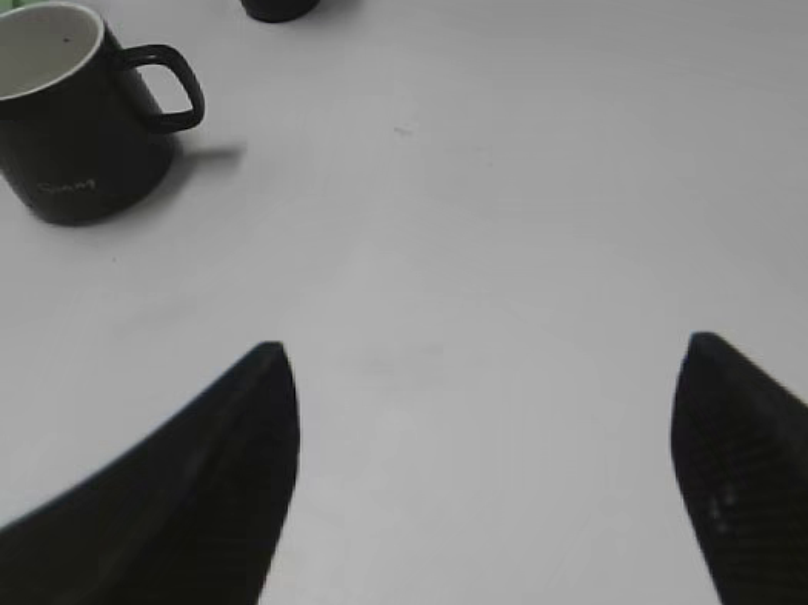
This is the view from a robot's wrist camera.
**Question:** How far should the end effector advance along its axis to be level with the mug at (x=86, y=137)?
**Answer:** 278 mm

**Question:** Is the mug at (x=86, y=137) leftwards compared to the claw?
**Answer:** Yes

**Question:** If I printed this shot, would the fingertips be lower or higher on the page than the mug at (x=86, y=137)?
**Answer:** Lower

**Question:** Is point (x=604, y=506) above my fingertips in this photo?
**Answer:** No

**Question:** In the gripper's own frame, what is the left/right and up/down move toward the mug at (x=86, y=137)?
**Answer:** Left: 198 mm / down: 39 mm

